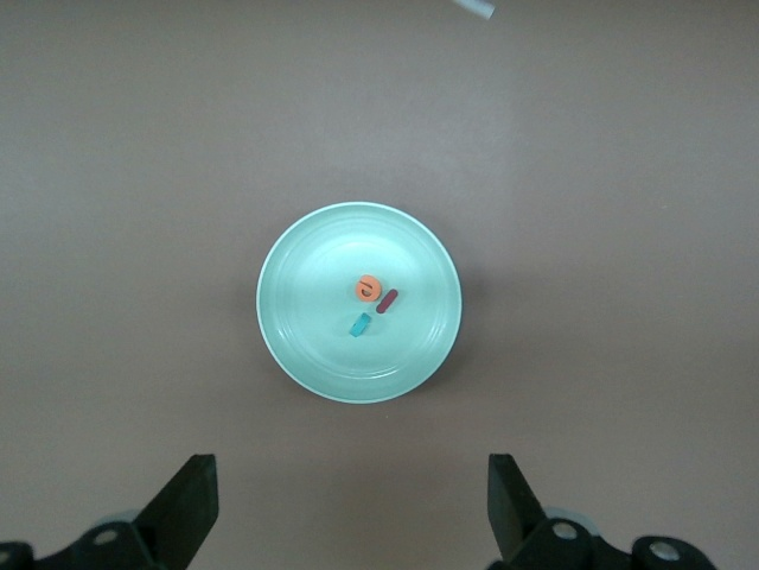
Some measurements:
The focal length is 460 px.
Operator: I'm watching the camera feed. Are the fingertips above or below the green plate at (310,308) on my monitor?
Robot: In the photo, the fingertips are below the green plate at (310,308).
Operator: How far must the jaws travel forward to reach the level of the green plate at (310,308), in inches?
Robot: Projected onto the approach axis, the distance from the fingertips to the green plate at (310,308) comes to 12.0 in.
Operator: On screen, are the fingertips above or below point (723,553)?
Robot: In the photo, the fingertips are above point (723,553).
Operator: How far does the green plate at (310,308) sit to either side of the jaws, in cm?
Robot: The side-to-side move that centers the gripper on the green plate at (310,308) is 6.4 cm left.
